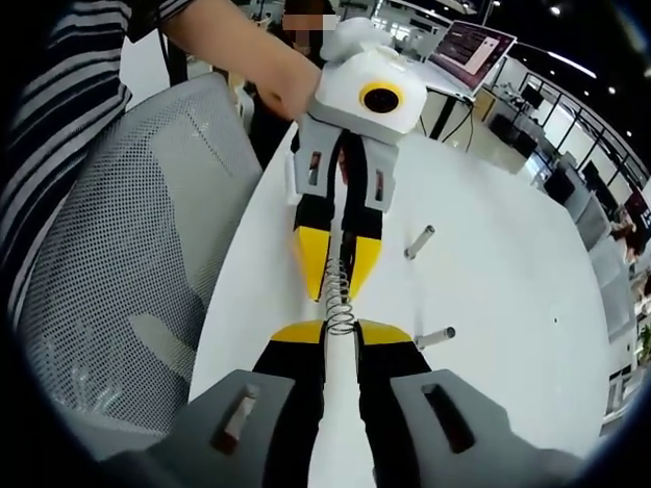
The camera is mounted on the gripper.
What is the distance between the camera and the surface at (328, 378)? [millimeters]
183
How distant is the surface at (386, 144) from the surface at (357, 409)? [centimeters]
23.9
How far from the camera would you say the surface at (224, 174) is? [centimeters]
25.4
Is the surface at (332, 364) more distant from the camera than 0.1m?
Yes.
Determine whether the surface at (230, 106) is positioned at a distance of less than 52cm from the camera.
Yes.
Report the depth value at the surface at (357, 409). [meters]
0.166
